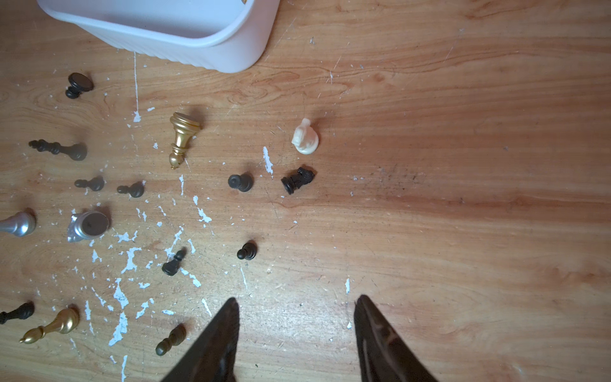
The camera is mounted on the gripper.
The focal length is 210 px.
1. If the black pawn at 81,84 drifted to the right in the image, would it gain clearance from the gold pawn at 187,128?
no
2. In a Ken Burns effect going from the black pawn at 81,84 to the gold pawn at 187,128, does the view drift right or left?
right
